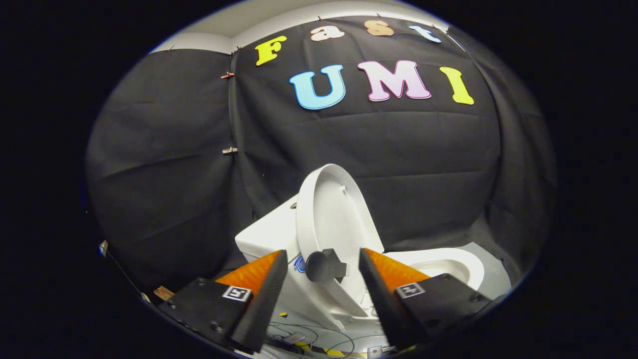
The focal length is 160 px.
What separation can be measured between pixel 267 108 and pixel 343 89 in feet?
1.54

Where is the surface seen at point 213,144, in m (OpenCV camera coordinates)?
(-0.702, -0.304, 0.837)

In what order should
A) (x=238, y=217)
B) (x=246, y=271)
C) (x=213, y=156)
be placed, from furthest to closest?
(x=238, y=217) → (x=213, y=156) → (x=246, y=271)

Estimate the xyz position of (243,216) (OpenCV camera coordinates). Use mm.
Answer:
(-560, 241, 1032)

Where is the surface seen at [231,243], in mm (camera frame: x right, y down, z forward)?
(-659, 466, 967)

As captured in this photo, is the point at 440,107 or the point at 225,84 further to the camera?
the point at 225,84

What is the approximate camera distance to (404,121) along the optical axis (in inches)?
27.07

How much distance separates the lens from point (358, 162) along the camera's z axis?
82.2cm

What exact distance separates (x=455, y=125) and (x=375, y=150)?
50.8 cm

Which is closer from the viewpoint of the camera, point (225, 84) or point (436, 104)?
point (436, 104)

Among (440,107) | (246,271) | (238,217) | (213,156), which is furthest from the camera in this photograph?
(238,217)

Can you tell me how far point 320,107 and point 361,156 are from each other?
0.38 meters

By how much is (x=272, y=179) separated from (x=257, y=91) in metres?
0.70

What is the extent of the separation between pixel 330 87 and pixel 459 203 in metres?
1.06

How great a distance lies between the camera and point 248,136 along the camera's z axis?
96.0 cm

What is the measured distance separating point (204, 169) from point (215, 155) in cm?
12.4

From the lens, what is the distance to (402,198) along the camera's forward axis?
81.1cm

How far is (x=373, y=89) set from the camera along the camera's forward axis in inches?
26.93

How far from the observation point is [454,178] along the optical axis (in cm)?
68.5

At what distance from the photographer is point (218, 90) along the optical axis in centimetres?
82.8

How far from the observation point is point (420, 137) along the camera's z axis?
2.248ft

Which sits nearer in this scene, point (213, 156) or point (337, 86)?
point (337, 86)

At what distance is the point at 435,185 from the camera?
28.86 inches
